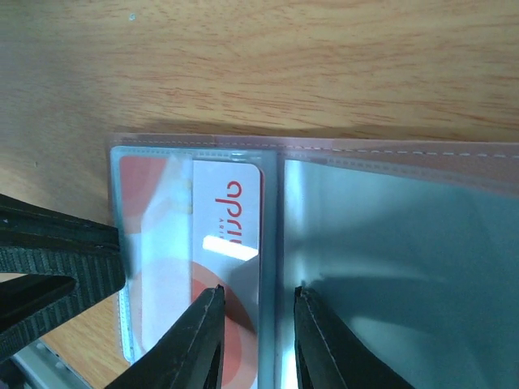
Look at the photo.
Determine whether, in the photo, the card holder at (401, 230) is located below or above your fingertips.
Above.

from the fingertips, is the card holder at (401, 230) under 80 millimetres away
Yes.

